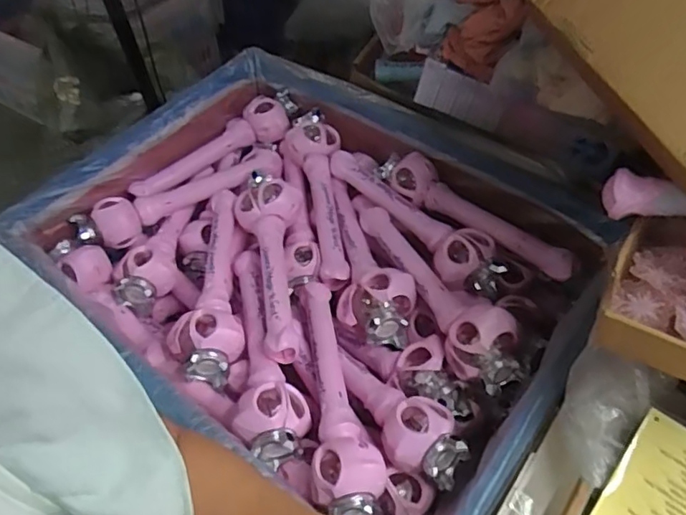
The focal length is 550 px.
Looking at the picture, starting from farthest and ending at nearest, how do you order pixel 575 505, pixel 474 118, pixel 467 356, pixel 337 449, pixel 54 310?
pixel 474 118 → pixel 467 356 → pixel 337 449 → pixel 575 505 → pixel 54 310

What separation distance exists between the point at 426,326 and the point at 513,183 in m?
0.278

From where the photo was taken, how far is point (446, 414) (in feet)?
2.306

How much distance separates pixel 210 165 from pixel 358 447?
0.612 meters

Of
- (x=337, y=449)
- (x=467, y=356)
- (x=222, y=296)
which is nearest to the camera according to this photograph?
(x=337, y=449)

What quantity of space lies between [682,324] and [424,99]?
564mm

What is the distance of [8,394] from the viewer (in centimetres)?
17.0

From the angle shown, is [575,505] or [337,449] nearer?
[575,505]

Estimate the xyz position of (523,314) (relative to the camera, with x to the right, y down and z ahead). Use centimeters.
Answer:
(27.0, 8.5, 82.9)

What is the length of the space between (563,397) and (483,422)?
0.180 metres

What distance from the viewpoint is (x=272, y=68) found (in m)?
1.034

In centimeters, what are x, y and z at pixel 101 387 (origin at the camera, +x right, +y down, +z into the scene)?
(-8.5, 4.6, 19.1)

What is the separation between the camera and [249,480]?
349 mm

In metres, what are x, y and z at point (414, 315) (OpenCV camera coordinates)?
(0.109, 0.088, 0.841)

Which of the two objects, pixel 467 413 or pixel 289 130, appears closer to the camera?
pixel 467 413

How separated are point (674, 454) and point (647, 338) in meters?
0.141

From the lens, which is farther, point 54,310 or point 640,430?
point 640,430

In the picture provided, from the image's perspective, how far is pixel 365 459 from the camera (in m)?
0.635

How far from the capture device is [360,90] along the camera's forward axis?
39.03 inches

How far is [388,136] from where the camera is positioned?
0.975 m

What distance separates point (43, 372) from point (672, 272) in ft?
1.858

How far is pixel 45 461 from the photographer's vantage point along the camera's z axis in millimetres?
179

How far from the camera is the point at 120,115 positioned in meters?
1.465
